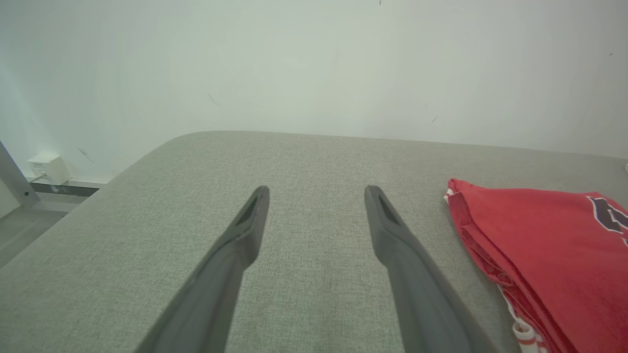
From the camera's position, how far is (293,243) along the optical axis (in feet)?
0.762

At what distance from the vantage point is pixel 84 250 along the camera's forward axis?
0.227 meters

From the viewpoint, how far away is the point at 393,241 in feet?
0.257

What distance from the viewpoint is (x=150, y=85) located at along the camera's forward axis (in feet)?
2.033

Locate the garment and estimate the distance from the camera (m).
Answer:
(549, 250), 0.209 m

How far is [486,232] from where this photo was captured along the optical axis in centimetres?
22.0

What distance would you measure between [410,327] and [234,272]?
5.3cm

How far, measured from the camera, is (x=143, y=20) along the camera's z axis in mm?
541

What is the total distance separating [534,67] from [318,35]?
520 millimetres

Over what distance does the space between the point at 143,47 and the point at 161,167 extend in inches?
16.81

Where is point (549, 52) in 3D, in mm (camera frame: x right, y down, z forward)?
(545, -314, 520)

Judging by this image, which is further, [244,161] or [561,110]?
[561,110]

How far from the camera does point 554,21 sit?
488 millimetres

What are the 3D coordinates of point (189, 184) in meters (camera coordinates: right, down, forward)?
(-0.171, -0.004, 0.318)

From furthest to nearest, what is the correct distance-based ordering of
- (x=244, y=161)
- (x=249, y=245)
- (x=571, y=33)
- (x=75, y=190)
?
(x=75, y=190) → (x=571, y=33) → (x=244, y=161) → (x=249, y=245)

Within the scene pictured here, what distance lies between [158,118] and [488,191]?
0.789 metres

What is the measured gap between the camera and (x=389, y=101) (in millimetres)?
606

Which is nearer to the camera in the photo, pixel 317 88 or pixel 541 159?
pixel 541 159
